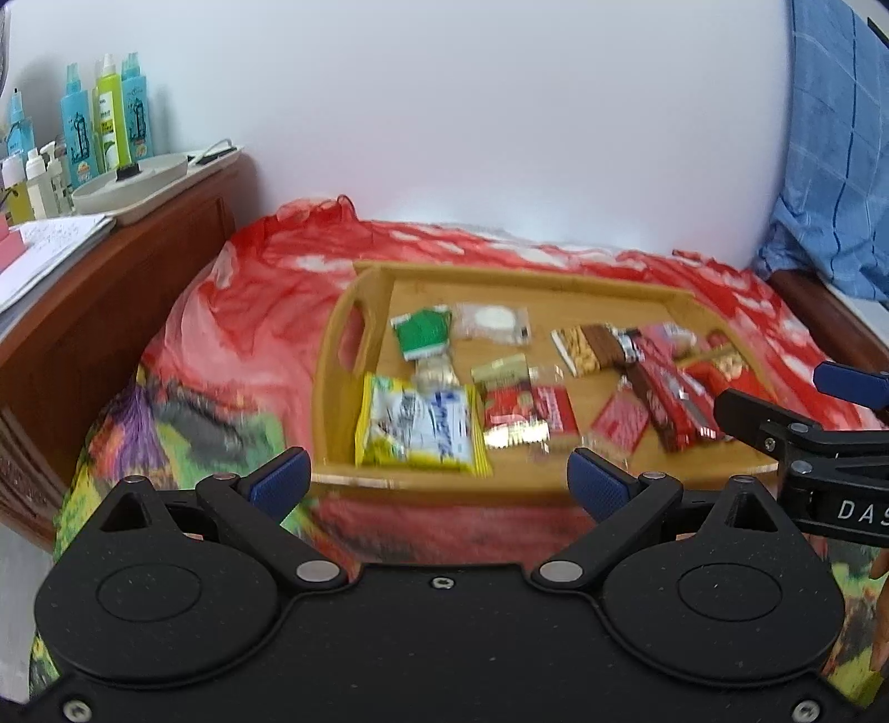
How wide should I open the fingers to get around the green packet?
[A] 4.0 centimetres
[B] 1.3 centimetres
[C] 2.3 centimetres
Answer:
A
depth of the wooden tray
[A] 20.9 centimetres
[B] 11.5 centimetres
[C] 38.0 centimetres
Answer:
C
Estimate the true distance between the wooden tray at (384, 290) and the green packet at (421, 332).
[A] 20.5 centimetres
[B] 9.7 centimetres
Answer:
B
